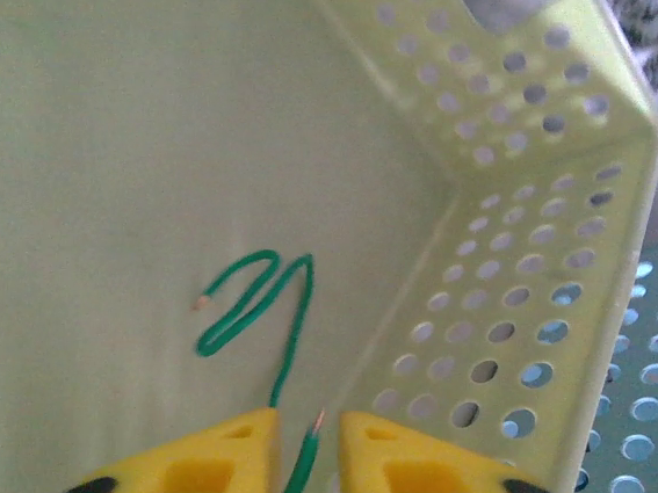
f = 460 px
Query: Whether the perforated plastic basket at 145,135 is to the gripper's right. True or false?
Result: false
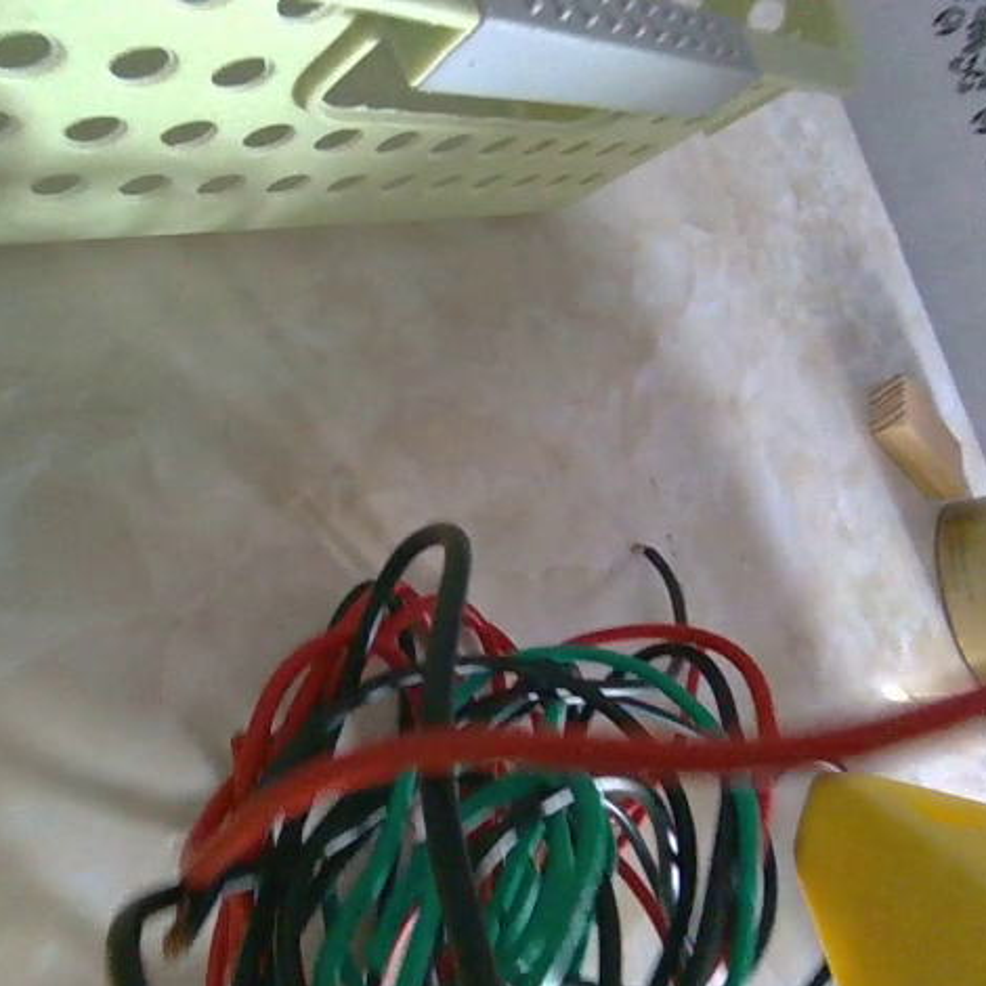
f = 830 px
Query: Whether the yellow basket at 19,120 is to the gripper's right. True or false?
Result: false
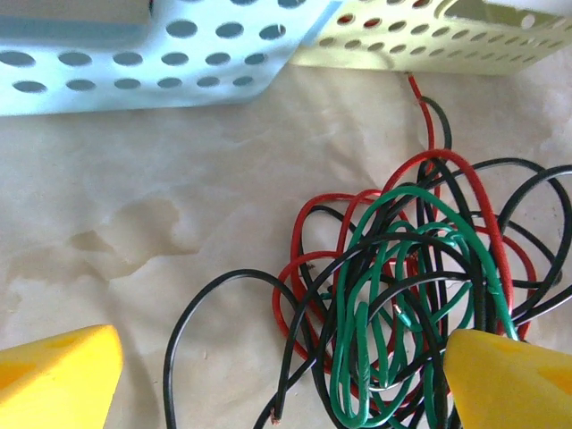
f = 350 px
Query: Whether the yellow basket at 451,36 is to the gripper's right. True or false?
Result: true
